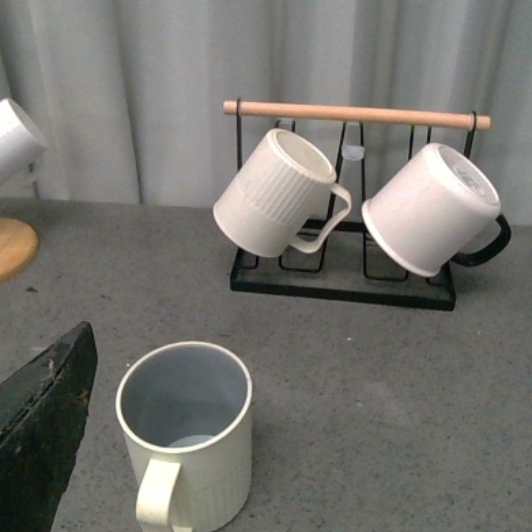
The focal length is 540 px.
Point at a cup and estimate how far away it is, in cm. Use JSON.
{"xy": [183, 402], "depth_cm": 38.3}
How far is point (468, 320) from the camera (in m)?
0.52
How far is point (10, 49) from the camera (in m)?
0.63
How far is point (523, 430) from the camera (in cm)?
41.0
